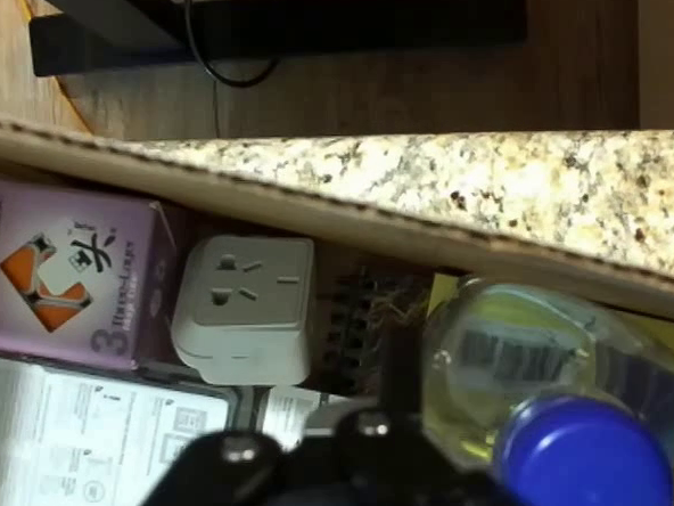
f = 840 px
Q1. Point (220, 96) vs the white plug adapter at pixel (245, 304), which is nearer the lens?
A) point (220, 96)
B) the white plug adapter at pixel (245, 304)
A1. B) the white plug adapter at pixel (245, 304)

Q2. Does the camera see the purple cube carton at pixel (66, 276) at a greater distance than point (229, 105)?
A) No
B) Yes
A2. A) No

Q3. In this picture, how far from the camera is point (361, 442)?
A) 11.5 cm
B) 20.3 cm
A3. A) 11.5 cm

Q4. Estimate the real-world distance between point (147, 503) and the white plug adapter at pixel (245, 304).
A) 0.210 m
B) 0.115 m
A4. A) 0.210 m

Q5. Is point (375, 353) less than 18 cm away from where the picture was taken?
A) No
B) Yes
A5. A) No

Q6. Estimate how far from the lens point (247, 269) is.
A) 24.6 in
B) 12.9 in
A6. B) 12.9 in

